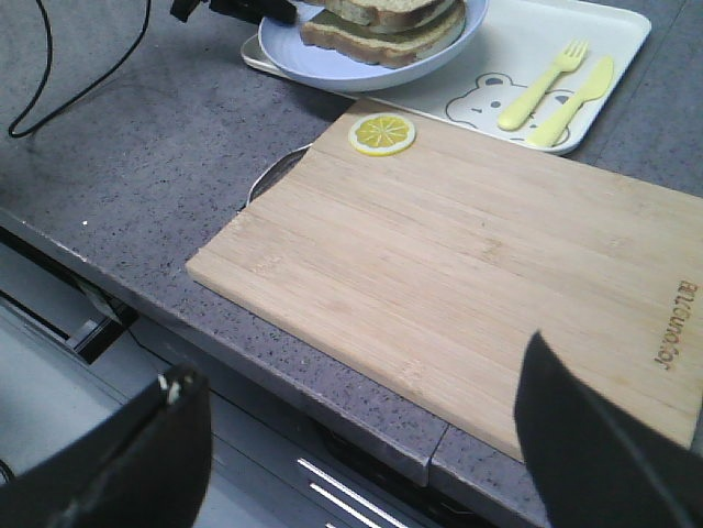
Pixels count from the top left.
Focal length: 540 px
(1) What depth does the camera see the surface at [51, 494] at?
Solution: It's roughly 0.069 m from the lens.
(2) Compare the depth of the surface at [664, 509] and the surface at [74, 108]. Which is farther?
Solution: I think the surface at [74, 108].
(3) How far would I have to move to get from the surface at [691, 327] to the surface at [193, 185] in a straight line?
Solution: Straight line: 0.388 m.
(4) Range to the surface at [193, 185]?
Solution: I'd estimate 0.479 m.
